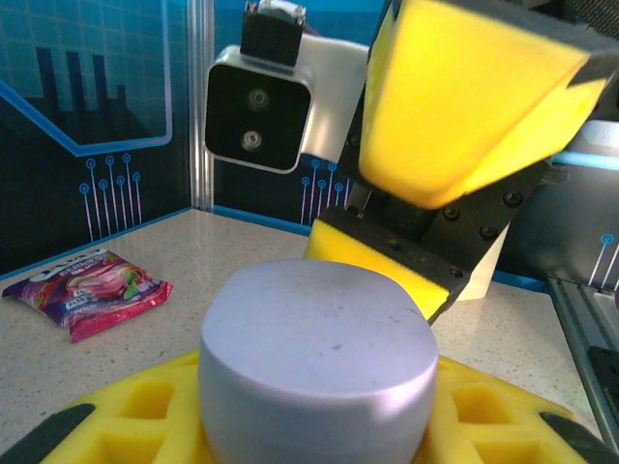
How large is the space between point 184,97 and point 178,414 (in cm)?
83.5

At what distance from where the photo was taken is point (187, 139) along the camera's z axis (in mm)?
829

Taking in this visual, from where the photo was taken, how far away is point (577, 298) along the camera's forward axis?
1.913ft

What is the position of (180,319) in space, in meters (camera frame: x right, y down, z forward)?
(-0.156, 0.106, 0.453)

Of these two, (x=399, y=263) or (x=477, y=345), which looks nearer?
(x=399, y=263)

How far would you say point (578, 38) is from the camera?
6.5 cm

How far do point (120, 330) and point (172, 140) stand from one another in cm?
48.2

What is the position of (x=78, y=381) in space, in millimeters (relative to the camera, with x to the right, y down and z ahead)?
(-217, 141, 350)

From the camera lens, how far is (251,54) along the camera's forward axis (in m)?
0.143

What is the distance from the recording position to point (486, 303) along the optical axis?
551 mm

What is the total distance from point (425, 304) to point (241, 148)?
0.096m

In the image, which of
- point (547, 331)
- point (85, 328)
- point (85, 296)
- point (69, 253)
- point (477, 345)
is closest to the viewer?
point (85, 328)

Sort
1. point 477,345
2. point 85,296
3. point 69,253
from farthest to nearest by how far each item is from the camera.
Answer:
point 69,253 > point 477,345 > point 85,296

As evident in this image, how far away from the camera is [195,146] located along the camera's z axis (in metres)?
0.838

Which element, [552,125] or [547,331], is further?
[547,331]

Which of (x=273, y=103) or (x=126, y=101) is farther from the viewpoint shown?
(x=126, y=101)

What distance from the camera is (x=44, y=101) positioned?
0.542 metres

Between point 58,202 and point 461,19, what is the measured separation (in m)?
0.679

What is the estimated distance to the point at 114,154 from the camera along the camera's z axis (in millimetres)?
669

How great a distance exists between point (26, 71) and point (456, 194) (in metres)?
0.649

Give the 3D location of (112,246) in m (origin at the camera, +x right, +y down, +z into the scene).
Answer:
(-0.329, 0.024, 0.626)

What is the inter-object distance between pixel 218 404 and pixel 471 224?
0.120 m

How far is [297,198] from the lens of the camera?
0.810 meters
